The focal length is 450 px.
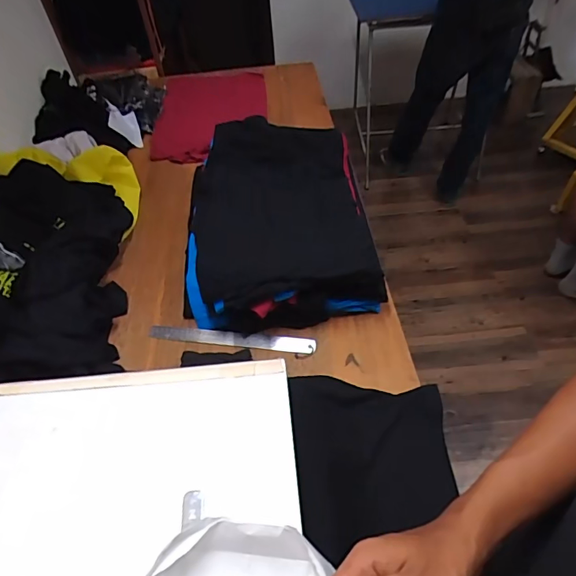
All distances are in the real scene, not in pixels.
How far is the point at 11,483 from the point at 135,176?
80.1 cm

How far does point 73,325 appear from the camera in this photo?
2.623ft

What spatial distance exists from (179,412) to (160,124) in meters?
1.03

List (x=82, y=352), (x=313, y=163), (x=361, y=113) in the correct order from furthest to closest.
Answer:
(x=361, y=113), (x=313, y=163), (x=82, y=352)

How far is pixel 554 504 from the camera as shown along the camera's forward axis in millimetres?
369

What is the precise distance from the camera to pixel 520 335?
175.4 cm

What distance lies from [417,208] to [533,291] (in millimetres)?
675

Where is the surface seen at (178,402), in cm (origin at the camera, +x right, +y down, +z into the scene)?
(-14.6, 15.4, 60.1)

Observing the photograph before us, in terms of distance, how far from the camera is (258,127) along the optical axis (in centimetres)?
105.0

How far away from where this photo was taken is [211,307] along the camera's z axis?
32.85 inches

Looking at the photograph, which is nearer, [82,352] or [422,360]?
[82,352]

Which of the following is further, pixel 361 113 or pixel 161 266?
pixel 361 113

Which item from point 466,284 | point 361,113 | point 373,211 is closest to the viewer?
point 466,284

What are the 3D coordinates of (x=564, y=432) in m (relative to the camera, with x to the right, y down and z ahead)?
(0.236, 0.123, 0.383)

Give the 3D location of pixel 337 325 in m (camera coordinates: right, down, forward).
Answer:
(0.096, 0.072, 0.872)

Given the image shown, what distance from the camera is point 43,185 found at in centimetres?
104.3

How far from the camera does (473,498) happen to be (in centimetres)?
36.4

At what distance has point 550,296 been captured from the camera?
1.88m

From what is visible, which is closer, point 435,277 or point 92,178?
point 92,178

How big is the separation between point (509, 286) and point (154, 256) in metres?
1.54

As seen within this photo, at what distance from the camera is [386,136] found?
2.69m

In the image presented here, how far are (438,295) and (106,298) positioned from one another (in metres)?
1.44

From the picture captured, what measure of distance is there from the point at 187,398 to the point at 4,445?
23.0 cm
